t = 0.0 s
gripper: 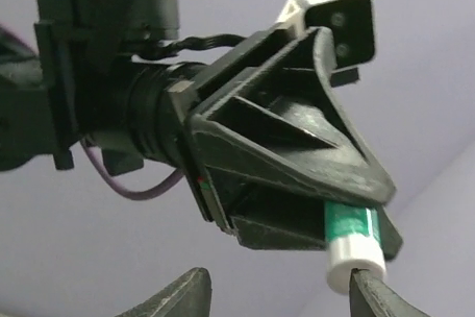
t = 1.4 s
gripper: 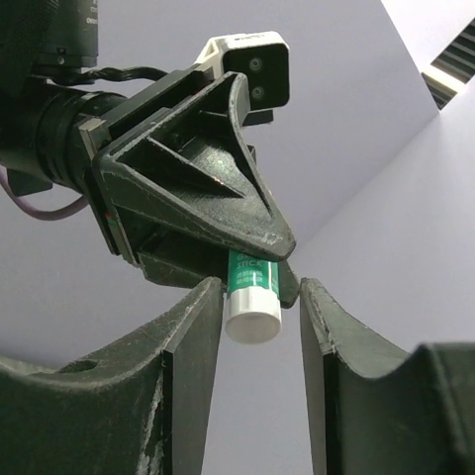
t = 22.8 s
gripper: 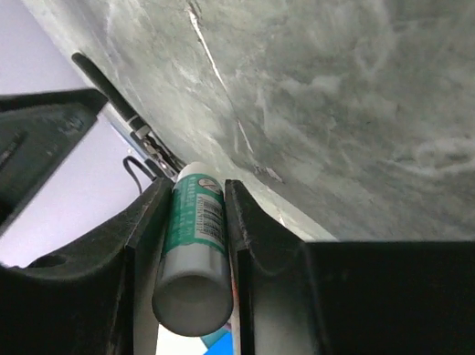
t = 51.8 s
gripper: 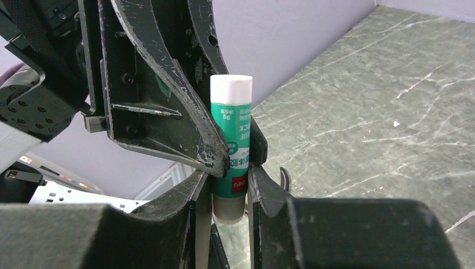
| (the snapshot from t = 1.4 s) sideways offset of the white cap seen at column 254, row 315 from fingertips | left 0.1 in |
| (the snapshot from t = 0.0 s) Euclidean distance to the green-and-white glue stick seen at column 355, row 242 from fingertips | 1.1 in |
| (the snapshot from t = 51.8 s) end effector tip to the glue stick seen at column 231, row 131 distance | 1.7 in |
